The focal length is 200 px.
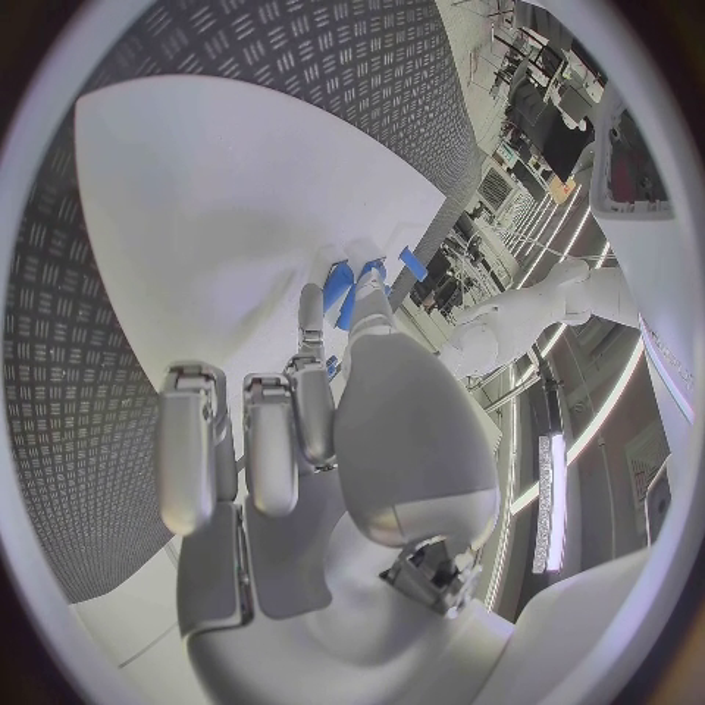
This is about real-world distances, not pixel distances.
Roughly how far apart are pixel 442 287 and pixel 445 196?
159.7cm

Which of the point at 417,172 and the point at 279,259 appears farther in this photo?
the point at 417,172

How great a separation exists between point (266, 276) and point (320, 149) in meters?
0.060

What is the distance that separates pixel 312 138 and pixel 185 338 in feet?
0.312

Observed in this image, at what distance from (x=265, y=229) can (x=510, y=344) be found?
42.3 centimetres

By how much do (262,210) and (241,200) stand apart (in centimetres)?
1.1

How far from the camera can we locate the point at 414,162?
13.4cm

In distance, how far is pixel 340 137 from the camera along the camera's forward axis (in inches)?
2.87

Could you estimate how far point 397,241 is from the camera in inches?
8.73

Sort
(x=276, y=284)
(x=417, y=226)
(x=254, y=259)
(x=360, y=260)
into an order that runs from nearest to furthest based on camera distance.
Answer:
1. (x=254, y=259)
2. (x=276, y=284)
3. (x=360, y=260)
4. (x=417, y=226)

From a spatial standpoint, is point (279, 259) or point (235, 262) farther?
point (279, 259)

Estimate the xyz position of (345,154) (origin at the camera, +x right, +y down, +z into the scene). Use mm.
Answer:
(0, -82, 83)

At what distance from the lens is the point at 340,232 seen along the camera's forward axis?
12.6 centimetres

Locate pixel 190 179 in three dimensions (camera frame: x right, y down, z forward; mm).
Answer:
(-49, -44, 42)

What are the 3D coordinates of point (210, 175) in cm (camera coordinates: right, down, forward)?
(-4.5, -4.7, 4.7)

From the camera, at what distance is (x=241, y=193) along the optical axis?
6.0 centimetres

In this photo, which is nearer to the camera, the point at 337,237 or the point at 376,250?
the point at 337,237

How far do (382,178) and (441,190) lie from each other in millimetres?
179

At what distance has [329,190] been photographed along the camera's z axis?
3.66 inches

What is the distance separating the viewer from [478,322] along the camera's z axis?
0.327 m

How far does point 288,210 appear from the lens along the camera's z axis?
83 millimetres

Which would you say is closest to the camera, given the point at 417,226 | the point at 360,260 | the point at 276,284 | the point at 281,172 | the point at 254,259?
the point at 281,172

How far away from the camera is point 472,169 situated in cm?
28.4
